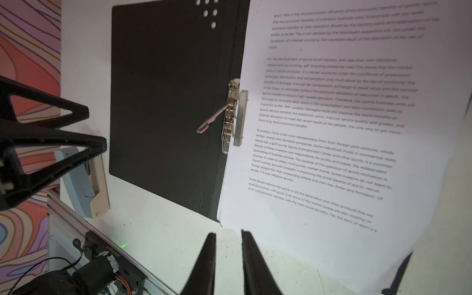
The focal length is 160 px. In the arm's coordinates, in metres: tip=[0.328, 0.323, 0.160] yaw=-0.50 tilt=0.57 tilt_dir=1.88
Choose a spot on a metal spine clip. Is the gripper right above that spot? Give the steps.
Metal spine clip: pixel (233, 117)
Where the gripper would land: (269, 178)
Offset right in the image ≈ -0.051 m
Offset up in the image ≈ 0.076 m
Image right, in the arm's axes = (cos(yaw), sin(yaw)) = (cos(-0.50), sin(-0.50)) = (0.878, -0.479)
Image up, in the arm's axes = (-sin(yaw), cos(yaw)) = (0.479, 0.878)
Move = offset right × image right + offset up × image up = -0.051 × (0.878, -0.479) + 0.076 × (0.479, 0.878) = (-0.008, 0.091) m
New position = tip + move = (0.328, 0.323) + (-0.008, 0.091) = (0.320, 0.414) m
Distance to move = √((-0.008)² + 0.091²) = 0.091 m
Lined up (within 0.02 m)? 0.091 ≥ 0.02, so no
